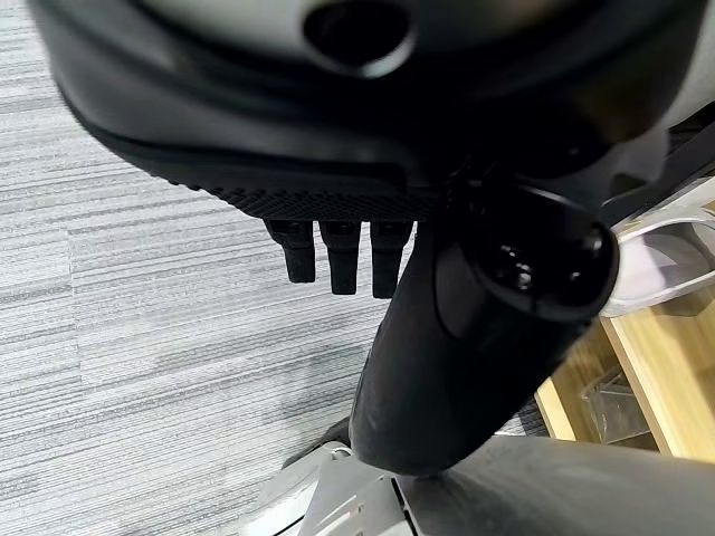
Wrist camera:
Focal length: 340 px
- depth to the surface at <161, 509>: 462 mm.
- the surface at <65, 168> vs the surface at <225, 499> farther: The surface at <65, 168>.
- the surface at <53, 336> distance from lens: 501 mm.
